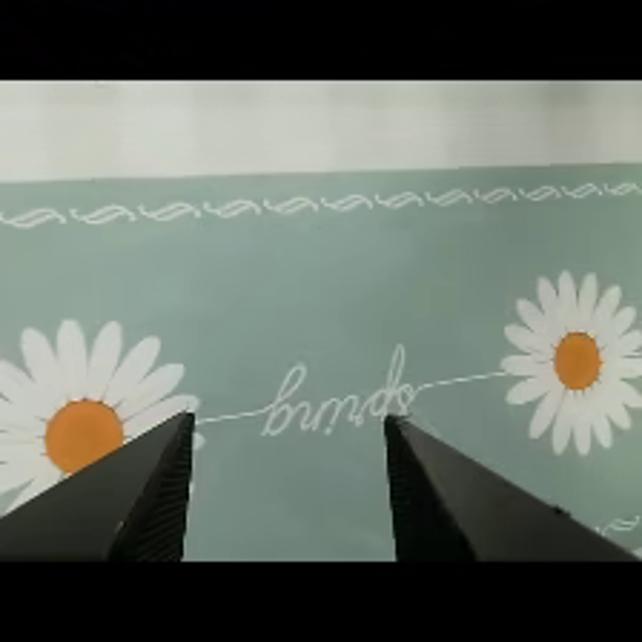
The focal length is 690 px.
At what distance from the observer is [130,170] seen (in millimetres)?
360

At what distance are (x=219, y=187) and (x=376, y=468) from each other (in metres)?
0.183

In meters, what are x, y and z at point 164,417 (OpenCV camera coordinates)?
(-0.070, 0.044, 0.359)

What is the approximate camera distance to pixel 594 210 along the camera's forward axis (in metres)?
0.462

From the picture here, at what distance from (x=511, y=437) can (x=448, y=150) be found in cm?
18.3

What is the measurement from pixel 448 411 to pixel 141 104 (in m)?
0.248

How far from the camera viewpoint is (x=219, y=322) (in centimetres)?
37.2

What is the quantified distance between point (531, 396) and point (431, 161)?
16.2 cm

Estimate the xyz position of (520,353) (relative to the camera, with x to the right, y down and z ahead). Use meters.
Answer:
(0.140, 0.014, 0.438)

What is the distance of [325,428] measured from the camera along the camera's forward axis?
0.390 meters

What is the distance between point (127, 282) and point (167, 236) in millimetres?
33

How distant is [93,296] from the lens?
351mm

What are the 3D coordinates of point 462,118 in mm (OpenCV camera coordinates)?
(102, -133, 430)

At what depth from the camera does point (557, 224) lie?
1.481 feet

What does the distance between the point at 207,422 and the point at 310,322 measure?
80mm

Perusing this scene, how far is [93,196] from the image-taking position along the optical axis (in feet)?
1.158

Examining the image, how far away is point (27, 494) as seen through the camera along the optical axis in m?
0.337

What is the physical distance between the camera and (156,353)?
1.181 ft
